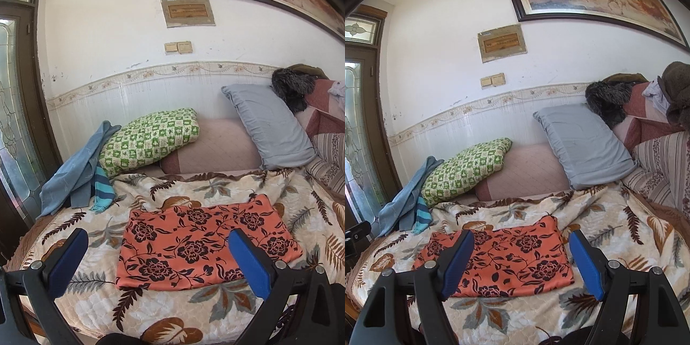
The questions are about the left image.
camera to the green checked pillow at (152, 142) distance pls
Close to 76.4 centimeters.

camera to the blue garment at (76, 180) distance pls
Close to 63.1 centimeters.

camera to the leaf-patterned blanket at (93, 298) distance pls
Close to 27.6 centimeters.

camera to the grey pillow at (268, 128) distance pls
Close to 71.4 centimeters.

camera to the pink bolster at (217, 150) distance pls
Close to 82.4 centimeters.

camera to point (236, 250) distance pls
Close to 9.6 centimeters.

